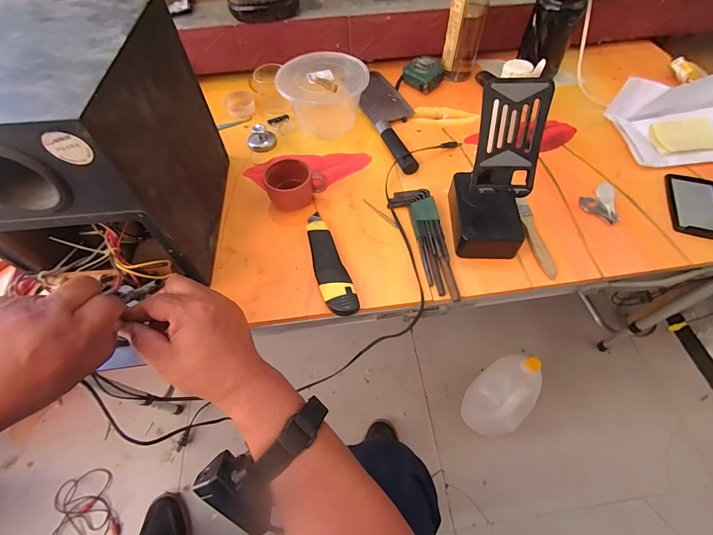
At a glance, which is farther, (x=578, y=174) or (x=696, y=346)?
(x=696, y=346)

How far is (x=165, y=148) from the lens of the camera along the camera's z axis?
326mm

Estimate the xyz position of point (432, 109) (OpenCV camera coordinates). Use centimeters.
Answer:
(13.7, -28.2, 58.2)

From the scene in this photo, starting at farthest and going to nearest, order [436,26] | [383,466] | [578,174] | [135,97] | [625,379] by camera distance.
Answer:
[625,379]
[436,26]
[578,174]
[383,466]
[135,97]

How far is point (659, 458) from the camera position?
714 mm

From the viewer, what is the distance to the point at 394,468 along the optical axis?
0.332 m

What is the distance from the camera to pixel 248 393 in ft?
0.898

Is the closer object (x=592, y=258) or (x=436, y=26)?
(x=592, y=258)

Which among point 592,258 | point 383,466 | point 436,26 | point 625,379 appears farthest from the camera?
point 625,379

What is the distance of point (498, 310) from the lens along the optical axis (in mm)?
921

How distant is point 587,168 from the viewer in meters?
0.487

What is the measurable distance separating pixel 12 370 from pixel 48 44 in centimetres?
25.6

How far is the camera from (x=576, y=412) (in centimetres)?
81.4

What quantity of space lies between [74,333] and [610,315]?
107.7cm

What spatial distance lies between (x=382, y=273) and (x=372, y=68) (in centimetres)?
47.9

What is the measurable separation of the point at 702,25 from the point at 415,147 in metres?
0.708

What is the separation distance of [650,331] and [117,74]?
1174 millimetres

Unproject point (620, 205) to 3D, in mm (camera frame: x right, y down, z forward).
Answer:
(367, -86, 442)

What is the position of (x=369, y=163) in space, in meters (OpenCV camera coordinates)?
(0.021, -0.166, 0.519)

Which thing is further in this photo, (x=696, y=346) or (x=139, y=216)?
(x=696, y=346)

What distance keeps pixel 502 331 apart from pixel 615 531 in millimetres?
470

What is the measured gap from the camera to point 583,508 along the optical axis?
2.307 ft

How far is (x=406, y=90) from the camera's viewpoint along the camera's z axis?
614mm
